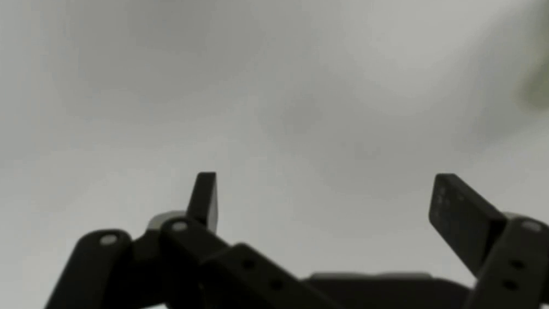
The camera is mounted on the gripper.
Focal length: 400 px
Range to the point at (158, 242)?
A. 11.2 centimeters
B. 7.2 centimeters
A
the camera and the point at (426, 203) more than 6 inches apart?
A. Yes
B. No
A
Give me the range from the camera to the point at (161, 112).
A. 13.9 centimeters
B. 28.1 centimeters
B
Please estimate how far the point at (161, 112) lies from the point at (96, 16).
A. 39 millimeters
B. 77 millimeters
B
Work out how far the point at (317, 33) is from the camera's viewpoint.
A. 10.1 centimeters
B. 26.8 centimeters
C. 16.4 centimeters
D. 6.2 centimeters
B
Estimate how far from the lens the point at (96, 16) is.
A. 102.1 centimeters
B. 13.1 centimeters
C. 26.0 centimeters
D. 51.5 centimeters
C
